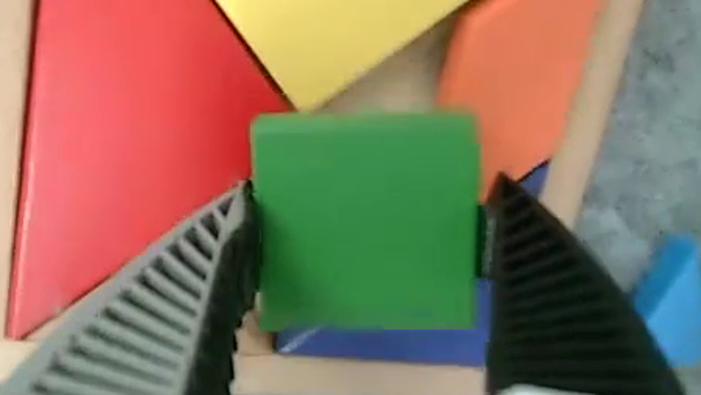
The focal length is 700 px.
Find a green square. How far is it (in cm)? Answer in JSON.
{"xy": [367, 199], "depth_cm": 12.5}
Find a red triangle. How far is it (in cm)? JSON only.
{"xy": [149, 90], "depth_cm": 13.7}
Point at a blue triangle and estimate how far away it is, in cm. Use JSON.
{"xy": [670, 296], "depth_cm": 15.2}
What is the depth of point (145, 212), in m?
0.142
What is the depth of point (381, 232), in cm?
12.7
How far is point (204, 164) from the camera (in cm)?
14.1
